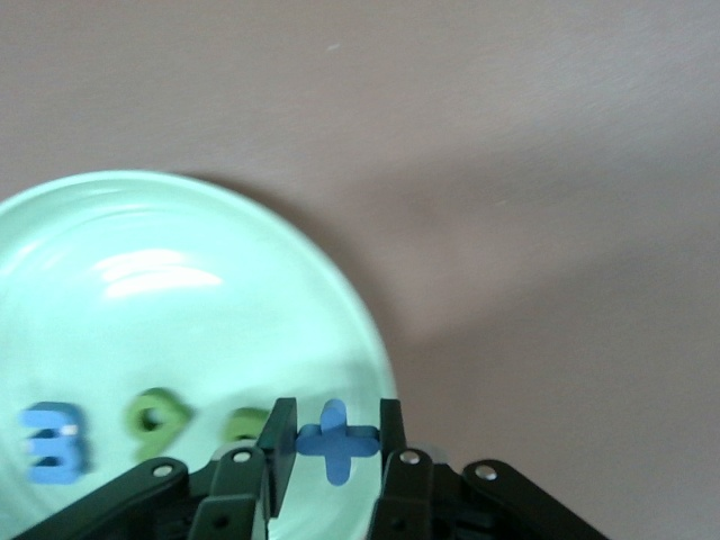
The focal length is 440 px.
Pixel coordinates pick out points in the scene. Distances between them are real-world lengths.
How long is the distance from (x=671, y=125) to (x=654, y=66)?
0.024 m

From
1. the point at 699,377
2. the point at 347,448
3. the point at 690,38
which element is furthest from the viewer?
the point at 699,377

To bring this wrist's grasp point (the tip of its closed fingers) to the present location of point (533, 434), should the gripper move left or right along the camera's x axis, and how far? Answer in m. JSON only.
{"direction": "right", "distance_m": 0.088}

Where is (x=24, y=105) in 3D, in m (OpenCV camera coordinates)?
(-0.142, -0.071, 0.181)

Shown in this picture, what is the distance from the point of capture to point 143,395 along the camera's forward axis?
0.629 ft

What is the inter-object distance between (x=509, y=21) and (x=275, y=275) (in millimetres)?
137

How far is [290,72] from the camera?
0.574 feet

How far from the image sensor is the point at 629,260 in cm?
18.3

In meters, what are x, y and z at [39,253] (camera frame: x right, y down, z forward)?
(-0.137, -0.009, 0.183)

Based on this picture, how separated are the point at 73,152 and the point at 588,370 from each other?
0.794 ft

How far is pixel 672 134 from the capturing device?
0.572ft

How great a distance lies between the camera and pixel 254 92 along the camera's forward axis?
0.580 ft

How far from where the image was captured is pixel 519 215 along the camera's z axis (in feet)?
0.594

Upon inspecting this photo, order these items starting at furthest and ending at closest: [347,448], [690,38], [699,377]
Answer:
1. [699,377]
2. [690,38]
3. [347,448]

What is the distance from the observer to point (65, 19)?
0.175 metres

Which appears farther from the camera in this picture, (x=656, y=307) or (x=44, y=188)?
(x=656, y=307)

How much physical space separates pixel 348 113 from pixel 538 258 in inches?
3.92

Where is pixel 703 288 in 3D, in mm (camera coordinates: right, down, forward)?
(145, 6, 184)

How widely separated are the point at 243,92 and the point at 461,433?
0.175 metres

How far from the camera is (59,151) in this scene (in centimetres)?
18.4

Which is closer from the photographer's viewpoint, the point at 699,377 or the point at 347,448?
the point at 347,448

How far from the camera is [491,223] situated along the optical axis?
0.182 m

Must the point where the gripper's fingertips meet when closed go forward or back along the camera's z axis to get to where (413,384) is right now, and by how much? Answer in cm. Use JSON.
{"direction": "forward", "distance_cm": 3.0}

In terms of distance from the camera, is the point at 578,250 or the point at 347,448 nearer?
the point at 347,448

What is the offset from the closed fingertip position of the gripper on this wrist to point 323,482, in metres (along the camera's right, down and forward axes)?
(-0.008, 0.031, 0.031)

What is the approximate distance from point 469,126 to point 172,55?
0.406 ft

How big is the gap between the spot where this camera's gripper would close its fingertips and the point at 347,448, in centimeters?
2.0
